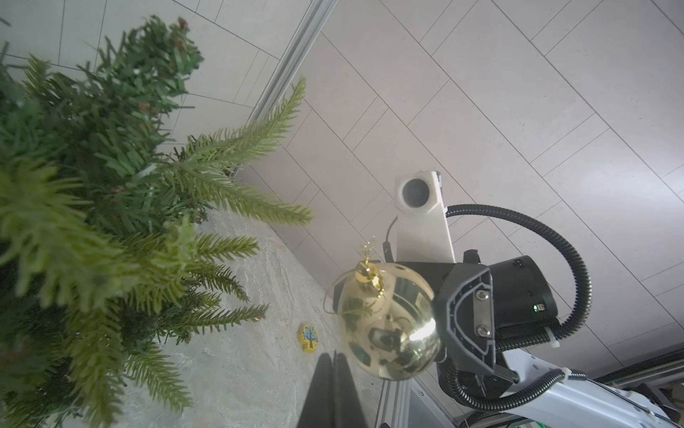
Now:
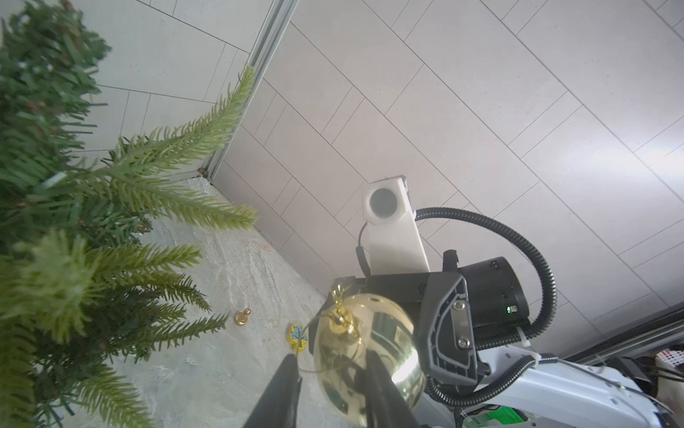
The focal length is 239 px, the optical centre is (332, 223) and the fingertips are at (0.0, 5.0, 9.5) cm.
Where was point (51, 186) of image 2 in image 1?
[144, 176]
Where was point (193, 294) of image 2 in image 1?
[232, 285]
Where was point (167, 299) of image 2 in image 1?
[207, 288]
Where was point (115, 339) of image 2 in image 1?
[162, 320]
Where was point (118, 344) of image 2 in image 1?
[165, 325]
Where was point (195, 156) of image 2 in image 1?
[253, 156]
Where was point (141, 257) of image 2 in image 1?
[205, 245]
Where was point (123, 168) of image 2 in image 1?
[192, 164]
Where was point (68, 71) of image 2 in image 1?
[171, 77]
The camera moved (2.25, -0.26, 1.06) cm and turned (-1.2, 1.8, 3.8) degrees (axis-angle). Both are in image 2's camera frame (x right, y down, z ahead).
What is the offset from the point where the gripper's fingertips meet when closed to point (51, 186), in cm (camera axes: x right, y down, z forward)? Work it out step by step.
Match in image 1: (144, 176)
Lens distortion: small
With the camera's turn undone = (144, 176) rotated by (1.2, -1.8, -3.8) degrees = (128, 183)
Parallax in x = 128 - 51 = 77 px
Pixels from centre = 128 - 332 = -204 px
Depth = (focal length * move right - pixels from centre * move ahead) / parallax = (239 * 2.25 - (-204) * 1.06) / 77 = (537.75 - (-216.24)) / 77 = 753.99 / 77 = 9.8 cm
Right of the camera = (x - centre x) * depth / focal length = (51 - 332) * 9.8 / 239 = -11.5 cm
Down from the camera = (y - centre y) * depth / focal length = (186 - 223) * 9.8 / 239 = -1.5 cm
Offset = (right, down, depth) - fingertips = (-11.5, -1.5, 9.8) - (0.0, 5.0, 9.5) = (-11.5, -6.5, 0.3) cm
Between the fingers? no
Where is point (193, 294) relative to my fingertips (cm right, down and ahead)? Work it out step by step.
Match in image 1: (232, 285)
Lens distortion: small
With the camera's turn undone = (232, 285) rotated by (1.2, -1.8, -3.8) degrees = (228, 287)
Parallax in x = 228 - 193 = 35 px
Pixels from centre = 228 - 332 = -104 px
Depth = (focal length * move right - pixels from centre * move ahead) / parallax = (239 * 2.25 - (-104) * 1.06) / 35 = (537.75 - (-110.24)) / 35 = 647.99 / 35 = 18.5 cm
Right of the camera ≈ -10.8 cm
Down from the camera ≈ 5.1 cm
Offset = (right, down, depth) - fingertips = (-10.8, 5.1, 18.5) - (0.0, 5.0, 9.5) = (-10.8, 0.1, 9.0) cm
Between the fingers? no
